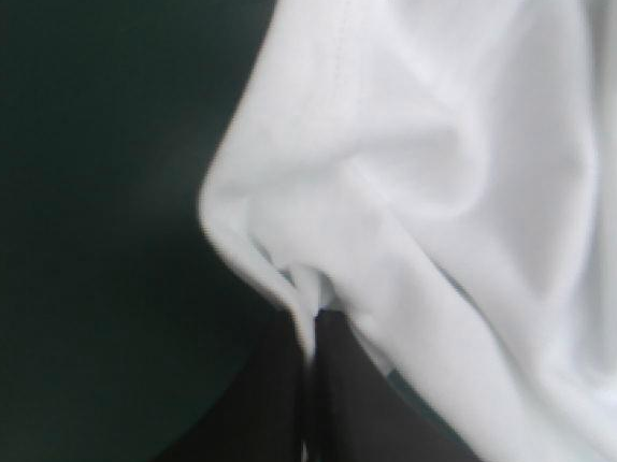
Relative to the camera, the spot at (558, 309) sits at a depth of 133 millimetres.
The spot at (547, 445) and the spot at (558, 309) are 41 millimetres apart.
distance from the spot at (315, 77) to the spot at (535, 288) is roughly 73 millimetres
